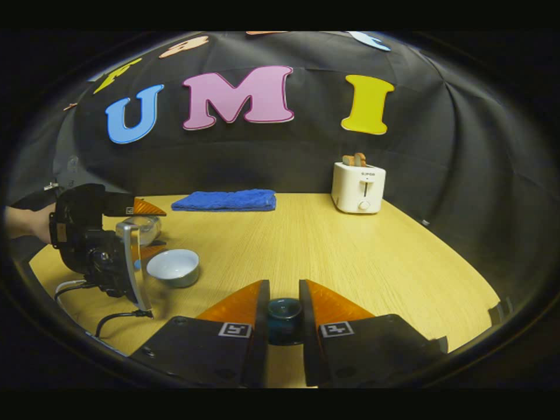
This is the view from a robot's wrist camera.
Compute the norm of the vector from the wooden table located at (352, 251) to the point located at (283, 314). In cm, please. Estimated: 23.2 cm.
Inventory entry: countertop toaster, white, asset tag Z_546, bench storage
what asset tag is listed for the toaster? Z_546
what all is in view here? A toaster, a folded blue cloth, a pale bowl, a dark teal round object, grippers, a wooden table and colored letters on a black backdrop.
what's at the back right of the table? It's a white toaster with bread sticking out of the top.
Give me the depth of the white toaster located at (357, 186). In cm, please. Roughly 42.3 cm from the viewpoint.
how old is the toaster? can't tell from the photo
